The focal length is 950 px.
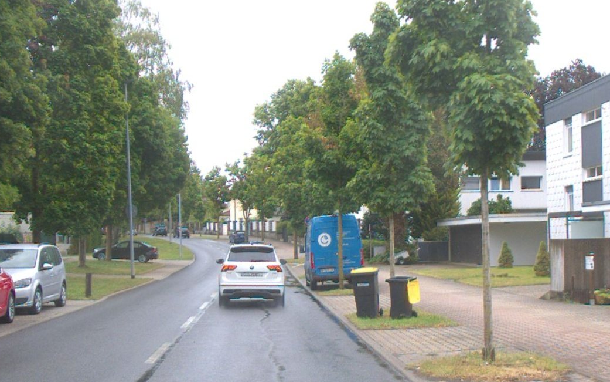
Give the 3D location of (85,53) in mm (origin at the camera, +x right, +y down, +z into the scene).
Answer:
(-9213, -5473, 39827)

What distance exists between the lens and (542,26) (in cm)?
1232

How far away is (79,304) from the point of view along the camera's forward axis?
27.0m

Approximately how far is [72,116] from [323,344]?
31.2 meters

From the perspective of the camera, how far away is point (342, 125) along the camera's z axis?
3236 centimetres

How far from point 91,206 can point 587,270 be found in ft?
76.4

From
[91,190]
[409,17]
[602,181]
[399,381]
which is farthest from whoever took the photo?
[91,190]

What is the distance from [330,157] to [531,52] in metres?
19.3

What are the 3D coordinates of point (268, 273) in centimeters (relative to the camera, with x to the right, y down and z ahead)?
(-98, 206, 2481)

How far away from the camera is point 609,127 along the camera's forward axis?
119ft

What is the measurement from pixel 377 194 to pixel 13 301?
805cm

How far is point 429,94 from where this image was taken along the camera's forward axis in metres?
12.3

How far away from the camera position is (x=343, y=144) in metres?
31.4

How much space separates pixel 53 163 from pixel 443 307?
875 inches

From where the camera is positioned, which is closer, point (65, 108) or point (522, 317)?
point (522, 317)

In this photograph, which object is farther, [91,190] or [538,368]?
[91,190]

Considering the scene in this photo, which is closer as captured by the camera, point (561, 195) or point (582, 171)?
point (582, 171)

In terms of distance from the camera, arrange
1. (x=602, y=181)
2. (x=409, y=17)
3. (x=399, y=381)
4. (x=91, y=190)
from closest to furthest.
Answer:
1. (x=399, y=381)
2. (x=409, y=17)
3. (x=602, y=181)
4. (x=91, y=190)

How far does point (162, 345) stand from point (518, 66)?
732 centimetres

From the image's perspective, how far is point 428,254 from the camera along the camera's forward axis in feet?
200

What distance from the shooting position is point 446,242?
61.1 meters

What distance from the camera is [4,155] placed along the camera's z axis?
1864cm

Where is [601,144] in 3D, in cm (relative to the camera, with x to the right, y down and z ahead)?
(1150, -170, 3715)
